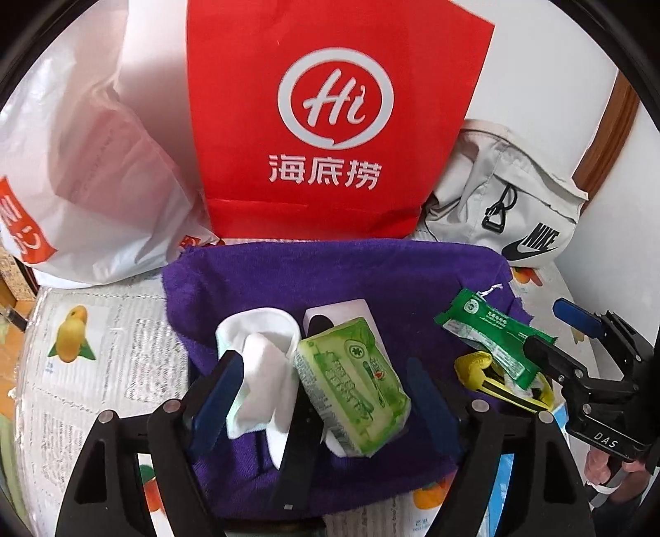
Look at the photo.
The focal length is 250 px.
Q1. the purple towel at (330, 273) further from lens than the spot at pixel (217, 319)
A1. Yes

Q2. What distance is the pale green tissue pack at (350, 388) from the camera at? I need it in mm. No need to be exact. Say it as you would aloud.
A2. One hundred twenty-eight millimetres

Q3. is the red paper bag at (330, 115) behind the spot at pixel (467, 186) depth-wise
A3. No

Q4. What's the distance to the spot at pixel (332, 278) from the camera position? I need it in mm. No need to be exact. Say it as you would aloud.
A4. Two hundred forty millimetres

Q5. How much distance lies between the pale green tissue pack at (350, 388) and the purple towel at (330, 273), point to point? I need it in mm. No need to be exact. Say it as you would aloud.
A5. One hundred thirty millimetres

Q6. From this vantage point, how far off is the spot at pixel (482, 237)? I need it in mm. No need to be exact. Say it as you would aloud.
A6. Two hundred sixty-eight millimetres

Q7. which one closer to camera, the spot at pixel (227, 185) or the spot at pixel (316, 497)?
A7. The spot at pixel (316, 497)

